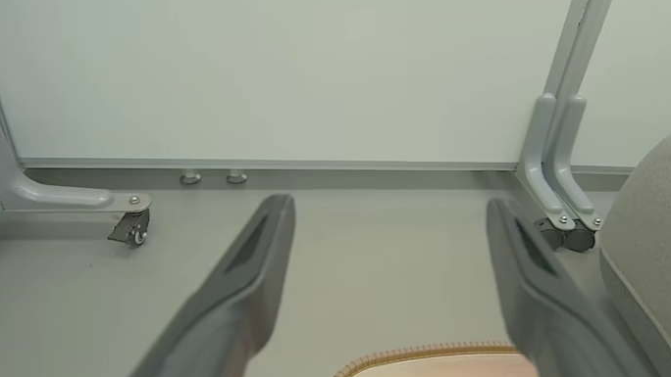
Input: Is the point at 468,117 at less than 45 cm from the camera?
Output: nope
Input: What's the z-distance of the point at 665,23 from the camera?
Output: 82.5 cm or so.
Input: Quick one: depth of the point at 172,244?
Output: The point at 172,244 sits about 82.2 cm away.
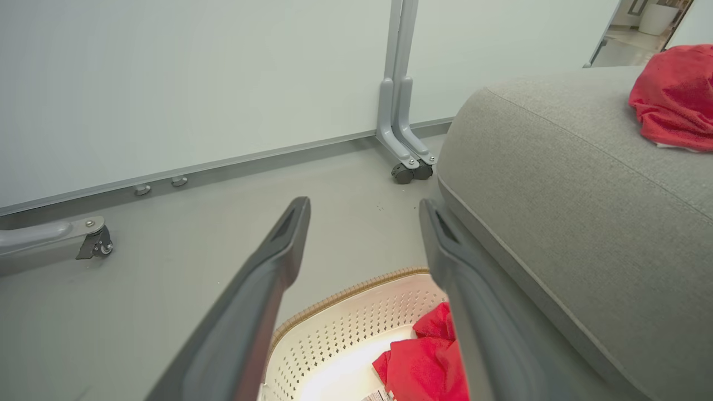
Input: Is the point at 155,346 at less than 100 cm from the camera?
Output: yep
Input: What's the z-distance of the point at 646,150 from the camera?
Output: 32.4 cm or so.
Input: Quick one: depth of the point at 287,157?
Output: The point at 287,157 sits about 84.5 cm away.
